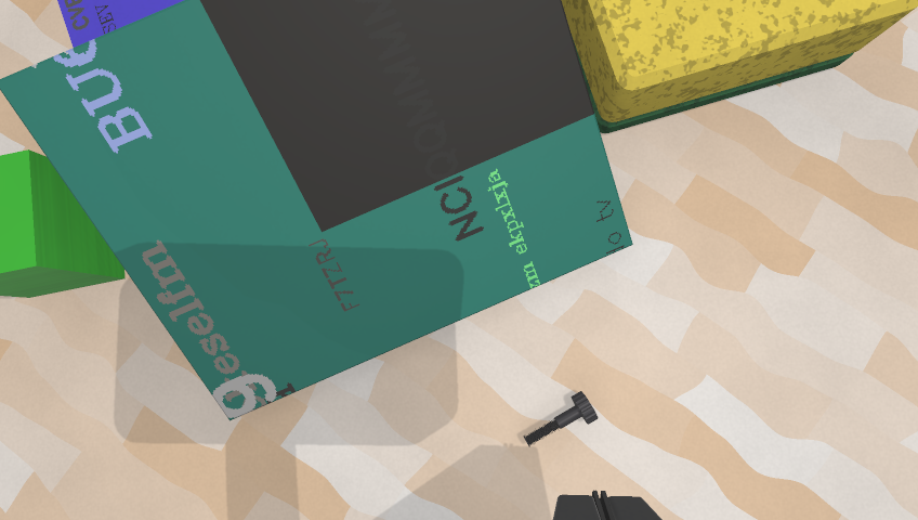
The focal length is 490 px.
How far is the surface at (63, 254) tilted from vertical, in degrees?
0

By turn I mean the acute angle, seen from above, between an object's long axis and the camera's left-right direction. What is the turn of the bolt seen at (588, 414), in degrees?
30

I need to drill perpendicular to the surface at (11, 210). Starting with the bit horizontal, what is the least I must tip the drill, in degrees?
90

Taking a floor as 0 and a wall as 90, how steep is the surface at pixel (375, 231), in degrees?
28

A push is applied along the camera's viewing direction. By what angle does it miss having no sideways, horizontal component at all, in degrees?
9

